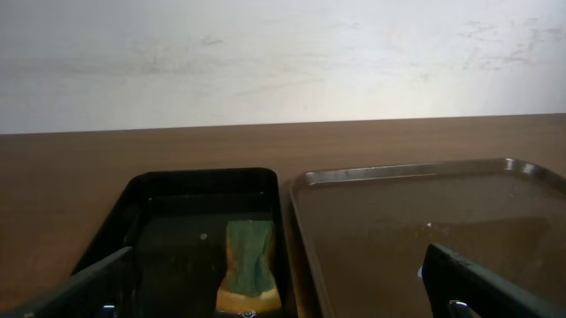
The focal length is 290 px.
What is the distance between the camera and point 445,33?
1.905ft

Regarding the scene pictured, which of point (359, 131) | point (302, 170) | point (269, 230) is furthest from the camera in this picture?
point (359, 131)

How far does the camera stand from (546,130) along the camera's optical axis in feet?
2.02

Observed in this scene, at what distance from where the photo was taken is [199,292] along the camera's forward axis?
26.8 centimetres

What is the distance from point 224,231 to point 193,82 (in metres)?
0.35

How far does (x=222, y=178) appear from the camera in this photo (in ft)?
1.26

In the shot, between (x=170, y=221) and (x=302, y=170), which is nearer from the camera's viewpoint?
(x=170, y=221)

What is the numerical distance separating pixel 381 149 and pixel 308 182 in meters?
0.18

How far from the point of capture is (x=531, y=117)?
683 millimetres

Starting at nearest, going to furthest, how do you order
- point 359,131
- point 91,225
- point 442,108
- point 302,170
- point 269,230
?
point 269,230
point 91,225
point 302,170
point 359,131
point 442,108

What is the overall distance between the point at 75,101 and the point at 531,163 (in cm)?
82.2

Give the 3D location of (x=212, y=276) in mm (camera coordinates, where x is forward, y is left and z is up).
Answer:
(285, 71, -116)

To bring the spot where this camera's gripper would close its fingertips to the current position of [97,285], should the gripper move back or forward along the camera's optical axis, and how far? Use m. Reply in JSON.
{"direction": "back", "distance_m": 0.021}

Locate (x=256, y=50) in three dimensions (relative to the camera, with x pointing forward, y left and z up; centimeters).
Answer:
(55.3, 5.2, 21.1)

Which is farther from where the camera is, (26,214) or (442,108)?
(442,108)

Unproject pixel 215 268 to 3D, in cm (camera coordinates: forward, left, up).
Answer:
(29.3, 7.0, -11.1)

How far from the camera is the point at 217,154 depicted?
1.647 feet

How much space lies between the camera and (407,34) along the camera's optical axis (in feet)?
1.88

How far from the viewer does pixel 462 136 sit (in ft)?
1.91

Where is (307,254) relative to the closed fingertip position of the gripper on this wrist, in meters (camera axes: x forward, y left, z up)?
(0.197, -0.025, -0.063)

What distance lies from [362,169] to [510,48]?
19.08 inches

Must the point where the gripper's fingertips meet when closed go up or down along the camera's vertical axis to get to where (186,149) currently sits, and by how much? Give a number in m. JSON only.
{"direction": "up", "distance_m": 0.052}

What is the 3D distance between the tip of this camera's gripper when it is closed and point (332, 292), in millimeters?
204

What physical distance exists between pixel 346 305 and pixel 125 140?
486 mm

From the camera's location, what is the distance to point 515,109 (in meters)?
0.69

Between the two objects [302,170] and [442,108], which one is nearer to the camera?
[302,170]

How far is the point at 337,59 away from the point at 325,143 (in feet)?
0.59
